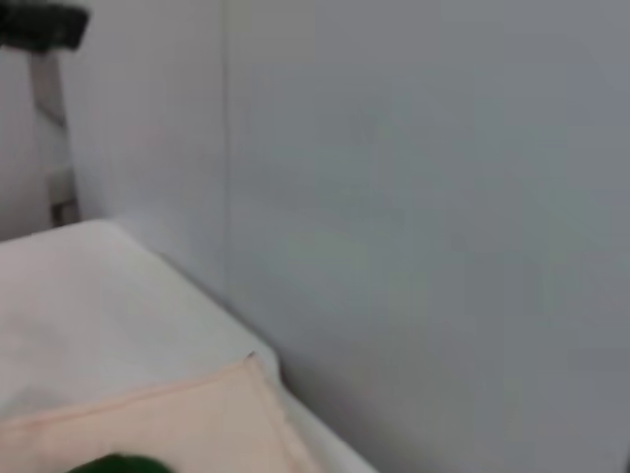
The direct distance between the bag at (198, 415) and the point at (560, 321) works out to 0.267 m.
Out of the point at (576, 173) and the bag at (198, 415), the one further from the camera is the bag at (198, 415).
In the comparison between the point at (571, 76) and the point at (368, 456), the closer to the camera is the point at (571, 76).
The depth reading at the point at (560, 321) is 0.320 m.
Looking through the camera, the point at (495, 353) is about 0.354 m away.
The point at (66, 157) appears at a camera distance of 0.847 m.
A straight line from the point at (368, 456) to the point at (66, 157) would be 0.616 m long.
